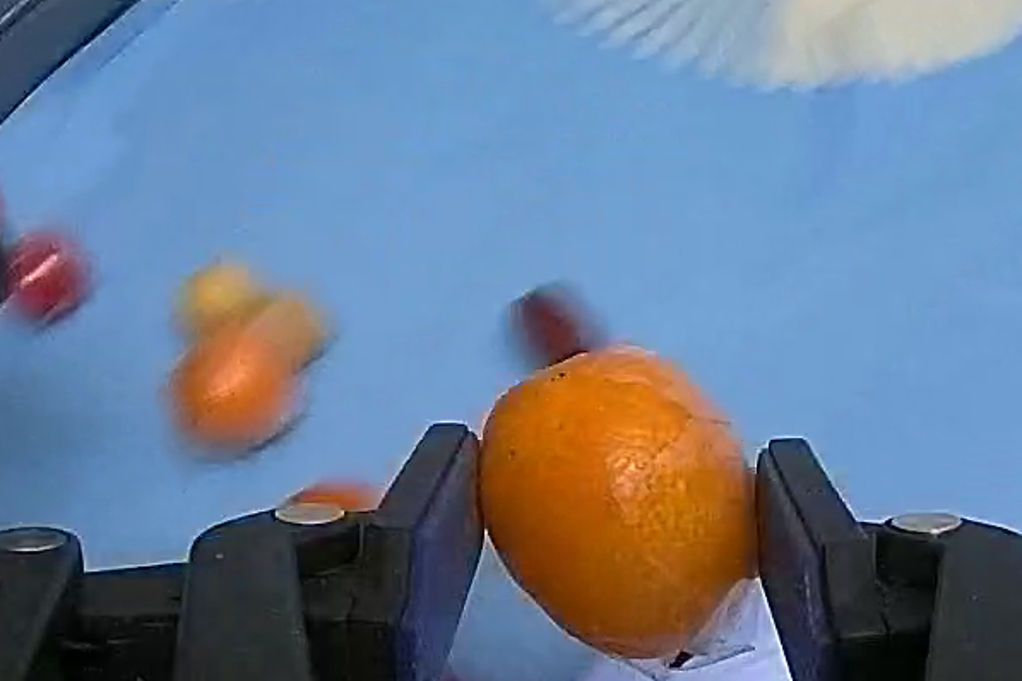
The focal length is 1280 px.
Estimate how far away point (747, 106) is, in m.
0.518
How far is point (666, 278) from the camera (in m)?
0.444
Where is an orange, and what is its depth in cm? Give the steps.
Location: (613, 524)
Edges: (516, 385), (718, 606)
Apparent size = sqrt((718 - 516)**2 + (606 - 385)**2) = 299 px
Actual size ~ 3.4 cm
Depth = focal length * actual size / apparent size = 1280 * 3.4 / 299 = 14.6 cm
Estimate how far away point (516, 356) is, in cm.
41.8
